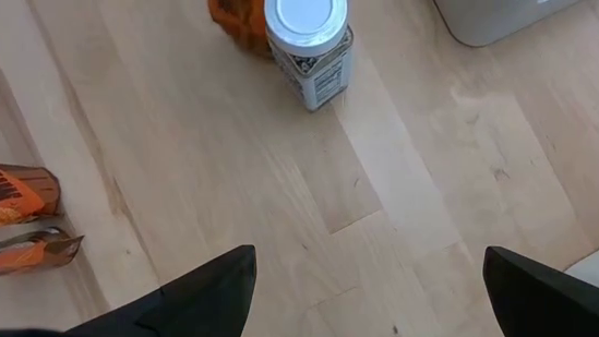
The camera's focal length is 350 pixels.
[request] Along the line the hand is pointing, how far ahead of the fingertips does the white-capped jar lie? (in cm)
[reply] 10.9 cm
[request] Vertical misalignment, gripper frame, to the white-capped jar: how much and which way? (in cm)
[reply] Up by 7.2 cm
[request] How far forward, along the gripper's axis, is the brown-and-orange packet at (x=23, y=190) from the tips of the jaws? (in cm)
[reply] 14.4 cm
[request] Find the left/right offset of the white-capped jar relative to the tips of the gripper. (in cm)
[reply] Left by 2.5 cm
[request] can u tell if the brown-and-orange packet at (x=23, y=190) is left or right of gripper
[reply] Left
